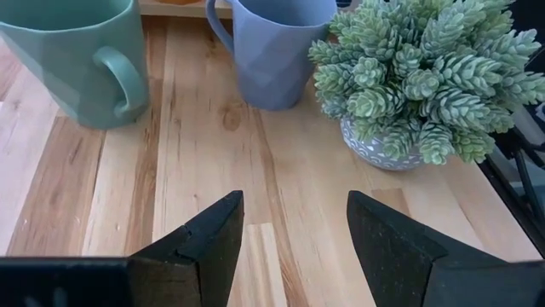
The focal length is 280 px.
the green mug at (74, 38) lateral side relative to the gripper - Left
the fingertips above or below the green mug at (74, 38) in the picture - Below
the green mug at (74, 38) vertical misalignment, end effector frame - Up by 0.066m
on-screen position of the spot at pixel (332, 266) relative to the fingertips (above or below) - Below
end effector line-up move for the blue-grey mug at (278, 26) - Left by 0.007m; up by 0.076m
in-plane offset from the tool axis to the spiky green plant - Right by 0.079m; up by 0.045m
